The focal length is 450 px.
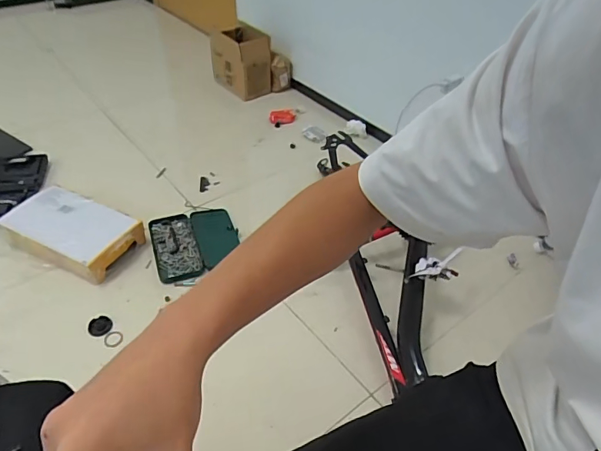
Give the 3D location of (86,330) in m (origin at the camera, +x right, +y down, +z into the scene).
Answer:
(-0.517, 0.254, 1.084)

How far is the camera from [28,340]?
1.051m

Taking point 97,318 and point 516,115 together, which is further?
point 97,318

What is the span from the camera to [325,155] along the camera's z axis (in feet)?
5.238

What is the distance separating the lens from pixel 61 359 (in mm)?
1034

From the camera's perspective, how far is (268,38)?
184.0 centimetres

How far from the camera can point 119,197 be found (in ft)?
5.052

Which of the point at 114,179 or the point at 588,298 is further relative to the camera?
the point at 114,179

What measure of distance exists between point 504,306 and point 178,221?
94.8cm

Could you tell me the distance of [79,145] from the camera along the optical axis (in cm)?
159.5

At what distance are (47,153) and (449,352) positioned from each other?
1.431 meters

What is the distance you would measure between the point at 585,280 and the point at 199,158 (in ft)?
4.589

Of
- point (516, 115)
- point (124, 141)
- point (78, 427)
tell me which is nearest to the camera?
point (78, 427)

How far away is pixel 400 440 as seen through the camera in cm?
44.9

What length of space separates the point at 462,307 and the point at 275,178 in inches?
30.07

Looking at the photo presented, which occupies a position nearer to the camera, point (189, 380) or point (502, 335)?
point (189, 380)

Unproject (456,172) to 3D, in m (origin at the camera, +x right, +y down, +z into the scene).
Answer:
(0.109, -0.037, 0.314)

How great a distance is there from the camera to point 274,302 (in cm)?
36.1

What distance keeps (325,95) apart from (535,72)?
1623 mm

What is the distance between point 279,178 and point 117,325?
0.757 metres

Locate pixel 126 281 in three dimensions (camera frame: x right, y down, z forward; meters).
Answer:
(-0.460, 0.148, 1.186)

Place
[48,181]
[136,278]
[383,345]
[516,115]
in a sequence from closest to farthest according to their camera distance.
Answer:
[516,115] < [383,345] < [136,278] < [48,181]

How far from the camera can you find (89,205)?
1.279 m
